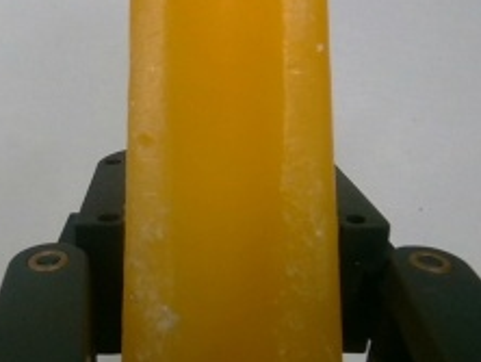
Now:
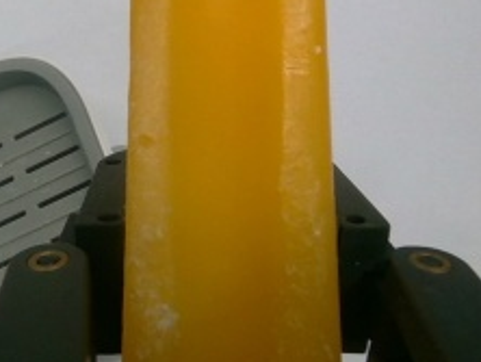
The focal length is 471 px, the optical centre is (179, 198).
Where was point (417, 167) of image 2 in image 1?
hidden
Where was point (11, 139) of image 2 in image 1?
out of view
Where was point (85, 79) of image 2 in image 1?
out of view
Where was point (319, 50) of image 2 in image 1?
moved
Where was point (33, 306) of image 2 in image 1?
on the gripper
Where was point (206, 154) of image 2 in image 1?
moved
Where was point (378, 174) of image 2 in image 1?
hidden
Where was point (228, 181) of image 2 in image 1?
moved
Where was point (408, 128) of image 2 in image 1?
out of view
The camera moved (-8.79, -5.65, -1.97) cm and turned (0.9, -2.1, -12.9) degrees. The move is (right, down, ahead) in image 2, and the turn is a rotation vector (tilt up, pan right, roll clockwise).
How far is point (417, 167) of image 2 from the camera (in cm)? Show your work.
In image 1: hidden, so can't triangulate
Estimated depth ~ 25.5 cm
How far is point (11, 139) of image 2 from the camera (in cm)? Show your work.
In image 1: out of view, so can't triangulate
Estimated depth ~ 20.2 cm
